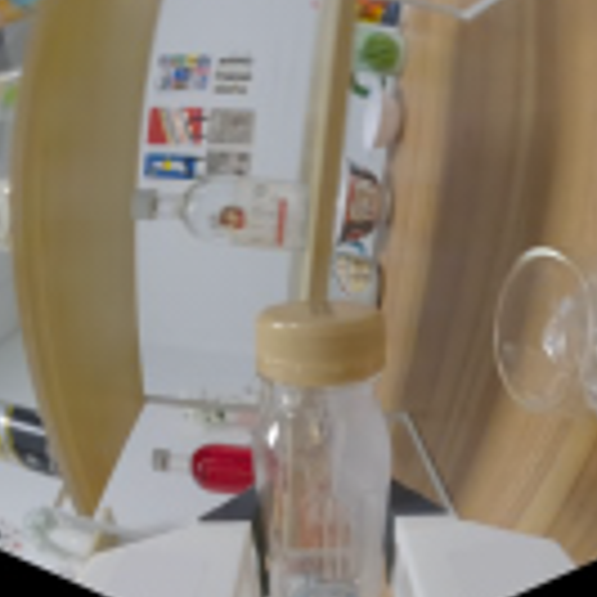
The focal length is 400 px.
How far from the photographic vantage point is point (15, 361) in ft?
5.768

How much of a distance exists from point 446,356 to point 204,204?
0.934 ft

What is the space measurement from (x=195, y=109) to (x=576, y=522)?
6.893 feet

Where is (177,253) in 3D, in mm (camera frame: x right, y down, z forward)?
(-658, -241, 2050)

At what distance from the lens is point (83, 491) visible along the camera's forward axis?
0.249 meters

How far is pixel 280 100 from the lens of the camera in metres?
1.805

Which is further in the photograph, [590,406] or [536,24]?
[536,24]

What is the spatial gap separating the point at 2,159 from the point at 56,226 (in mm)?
2280

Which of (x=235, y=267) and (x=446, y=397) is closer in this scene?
(x=446, y=397)

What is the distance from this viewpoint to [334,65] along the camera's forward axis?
15.7 centimetres

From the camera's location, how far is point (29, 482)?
109.3cm

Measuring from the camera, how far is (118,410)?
345 mm

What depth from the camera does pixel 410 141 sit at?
514 millimetres

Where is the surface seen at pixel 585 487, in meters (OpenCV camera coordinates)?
(0.158, 0.106, 0.153)

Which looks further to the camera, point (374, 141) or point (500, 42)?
point (374, 141)

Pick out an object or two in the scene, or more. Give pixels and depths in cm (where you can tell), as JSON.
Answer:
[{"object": "small clear bottle", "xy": [320, 509]}, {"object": "tabletop", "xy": [572, 127], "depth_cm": 18.6}, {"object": "label", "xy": [267, 217], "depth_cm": 19.6}]

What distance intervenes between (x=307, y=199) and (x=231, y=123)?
1.870 metres

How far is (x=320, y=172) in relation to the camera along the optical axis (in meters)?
0.175
